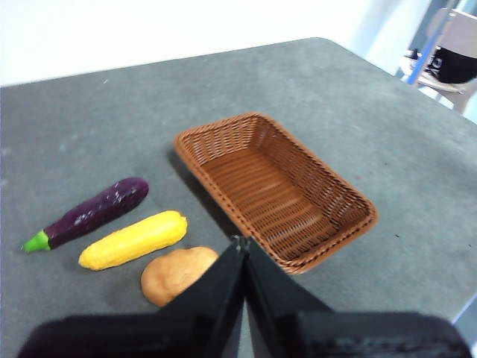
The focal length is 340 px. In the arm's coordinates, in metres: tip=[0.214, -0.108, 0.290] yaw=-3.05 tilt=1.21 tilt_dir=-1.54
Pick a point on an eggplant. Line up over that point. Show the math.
Eggplant: at (92, 212)
Where the gripper would land: below the picture
Offset right in the picture: about -0.165 m
Offset up in the picture: about 0.224 m
Picture right, in the arm's axes = (cos(yaw), sin(yaw)) = (cos(-3.05), sin(-3.05)) = (-0.996, -0.091)
Picture up, in the arm's axes = (-sin(yaw), cos(yaw)) = (0.091, -0.996)
Move = offset right * picture right + offset up * picture up = -0.165 * (-0.996, -0.091) + 0.224 * (0.091, -0.996) = (0.185, -0.208) m
New position = tip + move = (0.214, -0.108) + (0.185, -0.208) = (0.399, -0.316) m
Distance to move = sqrt(0.185^2 + (-0.208)^2) = 0.278 m
Lined up before the move (within 0.02 m)? 0.278 >= 0.02, so no
